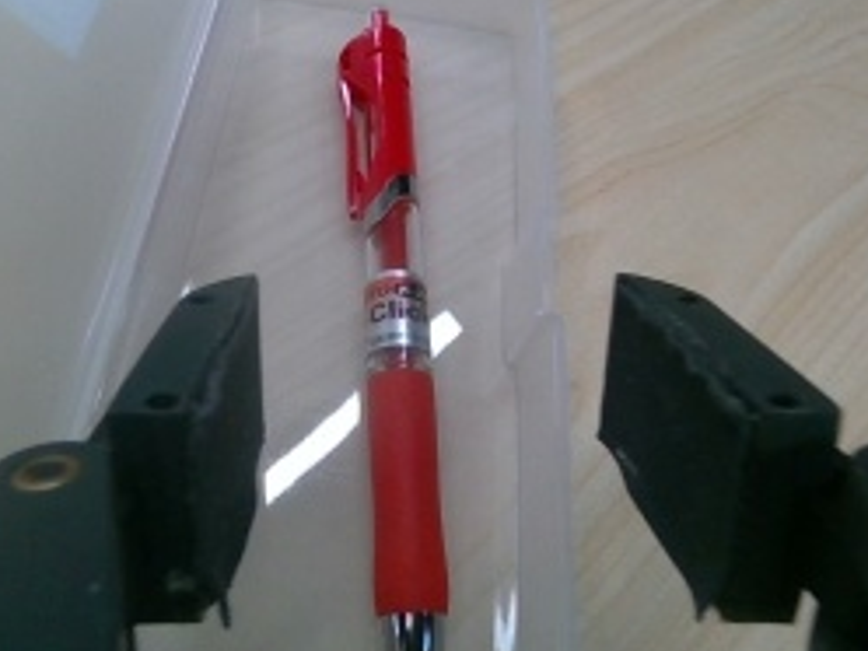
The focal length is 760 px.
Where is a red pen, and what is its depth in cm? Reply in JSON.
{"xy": [372, 57], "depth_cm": 17.0}
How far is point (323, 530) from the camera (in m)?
0.127
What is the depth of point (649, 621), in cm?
12.5
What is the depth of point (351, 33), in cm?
18.9
